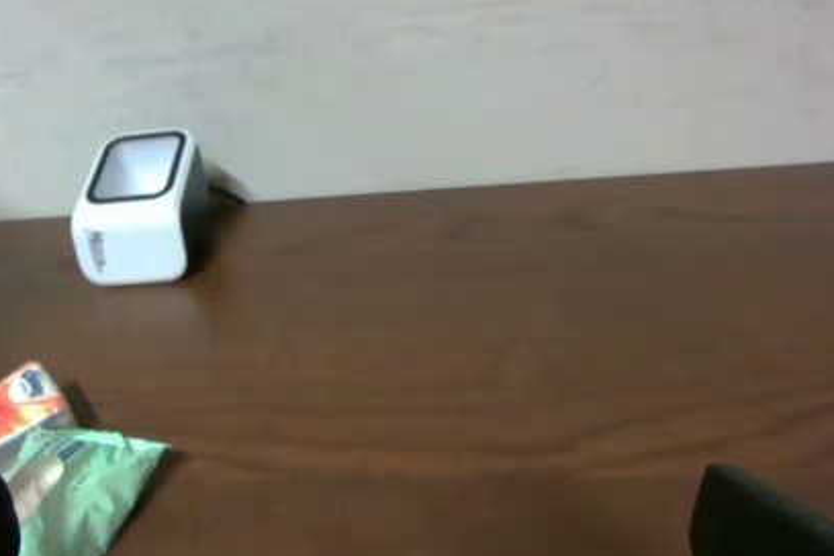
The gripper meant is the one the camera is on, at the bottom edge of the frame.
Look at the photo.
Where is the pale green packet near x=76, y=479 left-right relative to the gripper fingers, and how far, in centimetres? Left by 12.4 cm
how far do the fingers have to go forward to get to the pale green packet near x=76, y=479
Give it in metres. Approx. 0.167 m
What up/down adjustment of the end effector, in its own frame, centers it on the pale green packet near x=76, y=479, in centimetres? Down by 13.1 cm
